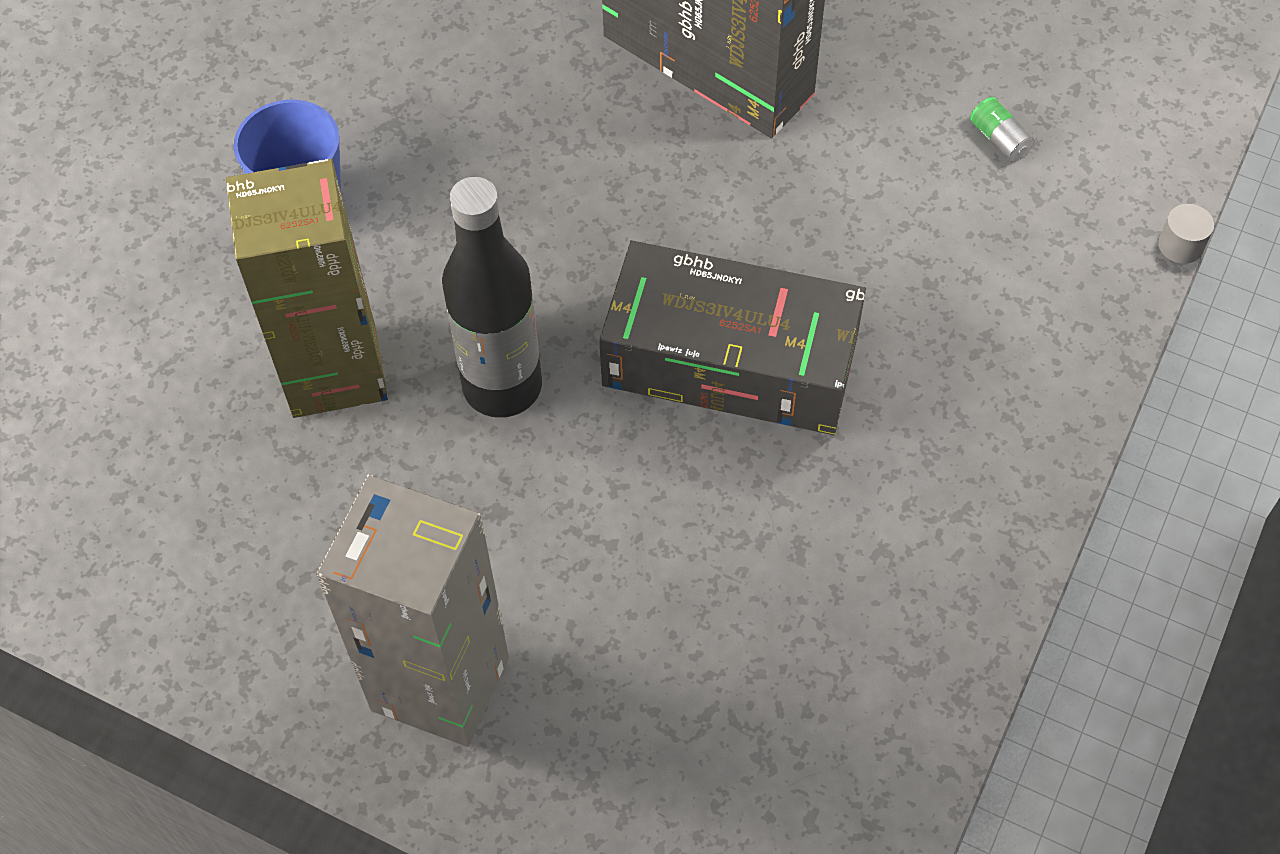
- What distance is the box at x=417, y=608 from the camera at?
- Roughly 101 cm.
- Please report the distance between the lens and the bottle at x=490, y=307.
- Roughly 120 cm.
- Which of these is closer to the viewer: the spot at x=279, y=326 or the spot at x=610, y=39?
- The spot at x=279, y=326.
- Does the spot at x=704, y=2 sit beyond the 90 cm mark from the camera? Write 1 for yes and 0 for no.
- 1
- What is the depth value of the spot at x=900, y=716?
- Roughly 121 cm.
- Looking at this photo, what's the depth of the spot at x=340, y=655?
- Roughly 124 cm.
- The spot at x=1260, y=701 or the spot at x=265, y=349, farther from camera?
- The spot at x=1260, y=701.
